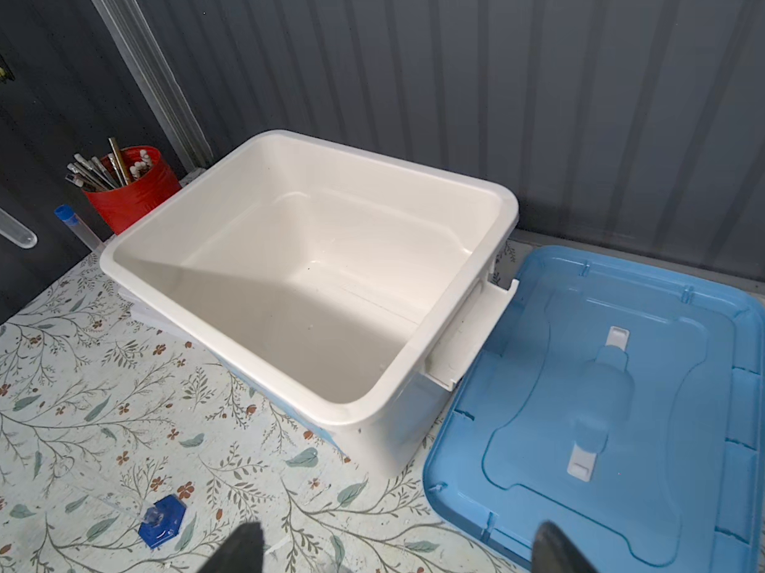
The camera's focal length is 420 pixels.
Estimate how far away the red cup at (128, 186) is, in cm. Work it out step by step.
True size ≈ 10.0 cm
Endpoints: (97, 210), (164, 159)
Size in pixels = √((164 − 97)² + (210 − 159)²) = 84 px
Distance = focal length × true size / size in pixels = 420 × 10.0 / 84 = 50.0 cm
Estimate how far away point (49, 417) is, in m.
0.50
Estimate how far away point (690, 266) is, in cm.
50.8
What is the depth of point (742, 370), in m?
0.39
